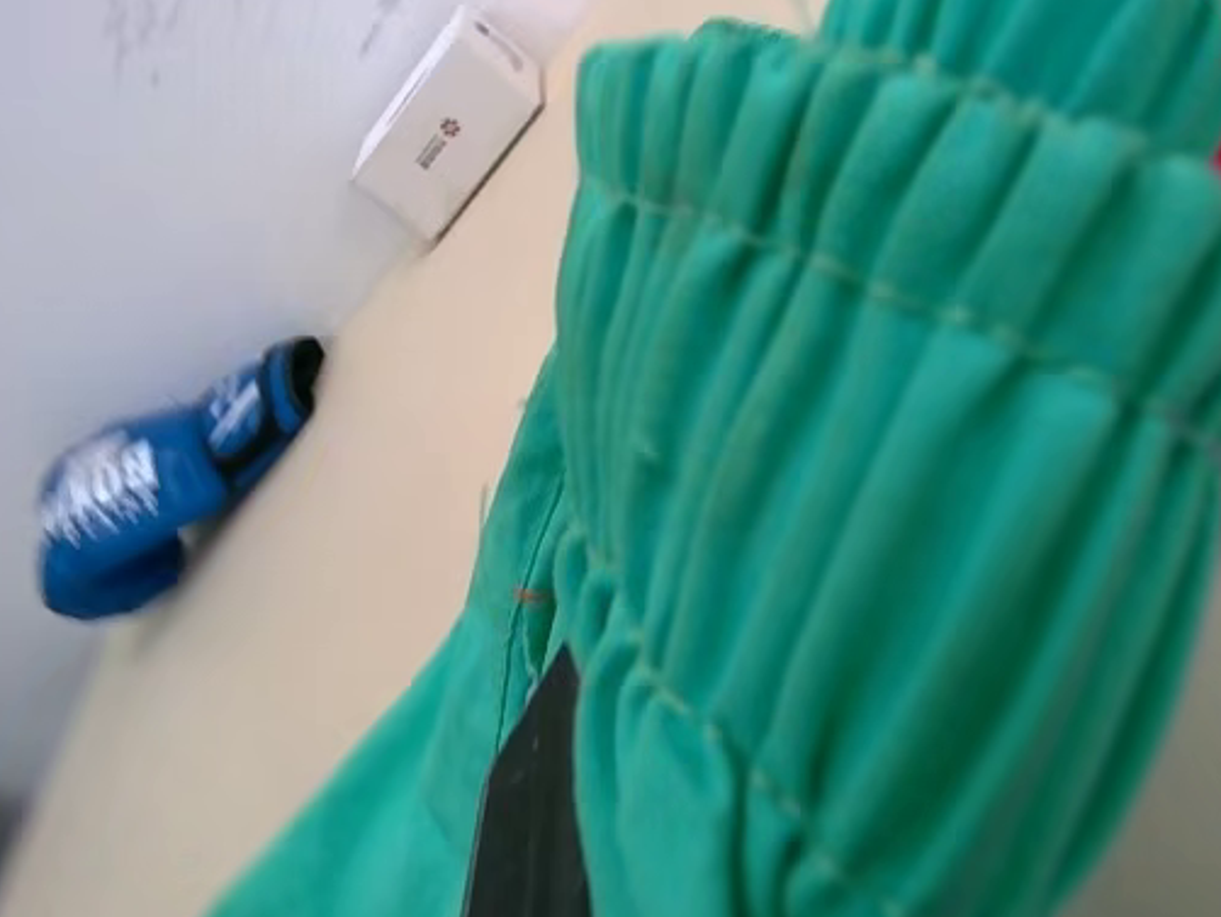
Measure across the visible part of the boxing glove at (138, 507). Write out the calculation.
Physical span ≈ 23.7 cm
Endpoints: (42, 564), (311, 407)
Span in the image = √((311 − 42)² + (564 − 407)²) = 311 px
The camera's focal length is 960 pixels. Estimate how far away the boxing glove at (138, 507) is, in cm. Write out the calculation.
Distance from the camera = focal length × physical span / span in the image = 960 × 23.7 / 311 = 73.2 cm
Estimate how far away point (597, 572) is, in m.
0.072
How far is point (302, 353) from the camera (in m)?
0.747
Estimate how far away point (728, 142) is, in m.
0.064
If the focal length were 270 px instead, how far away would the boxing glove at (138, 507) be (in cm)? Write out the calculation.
Distance from the camera = focal length × physical span / span in the image = 270 × 23.7 / 311 = 20.6 cm
